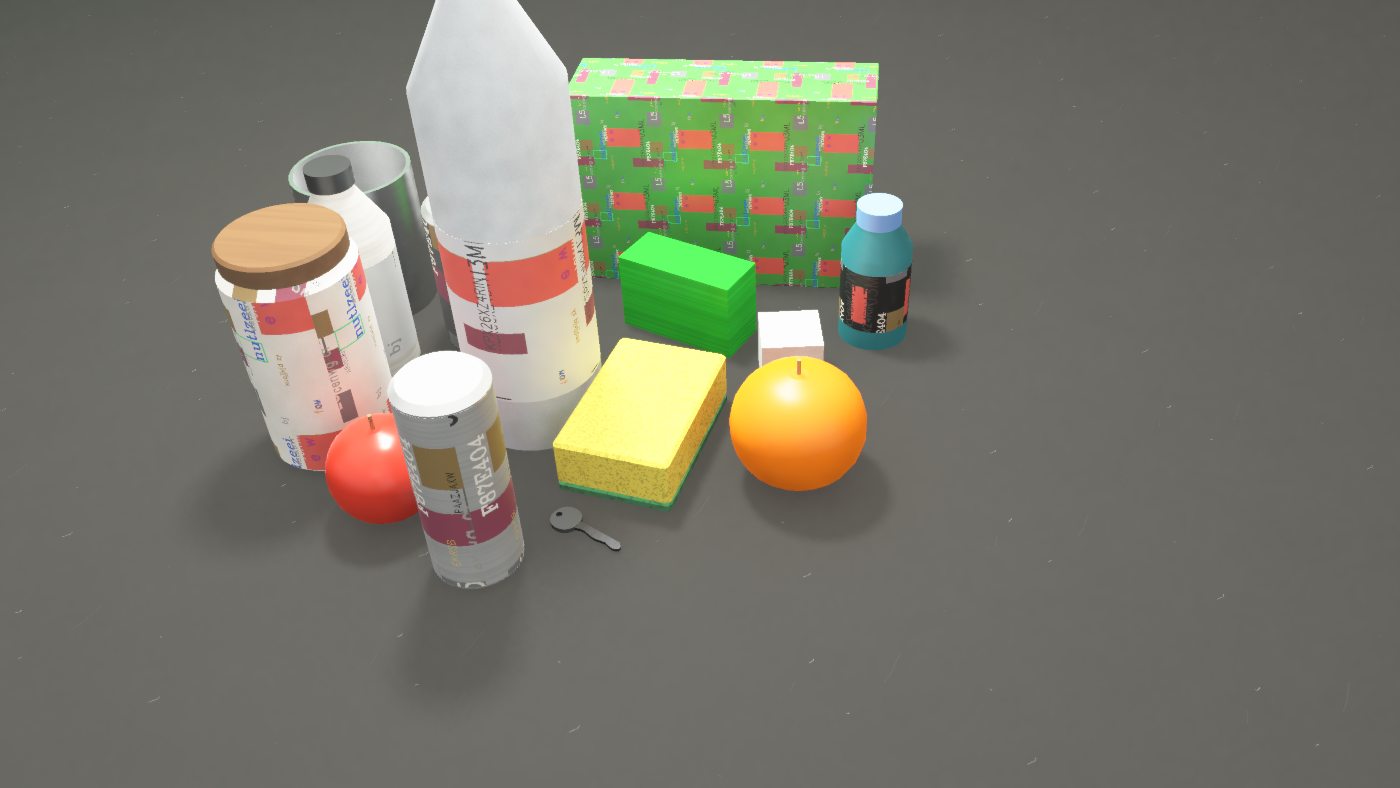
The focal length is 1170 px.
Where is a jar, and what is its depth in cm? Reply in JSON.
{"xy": [302, 325], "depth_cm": 67.1}
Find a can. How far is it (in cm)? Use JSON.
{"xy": [458, 467], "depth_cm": 60.2}
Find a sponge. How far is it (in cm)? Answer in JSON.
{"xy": [642, 424], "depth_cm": 71.1}
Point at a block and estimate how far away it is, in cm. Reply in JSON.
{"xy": [689, 293], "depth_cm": 80.7}
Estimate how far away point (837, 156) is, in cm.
81.6
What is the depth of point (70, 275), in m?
0.944
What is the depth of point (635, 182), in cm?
85.1
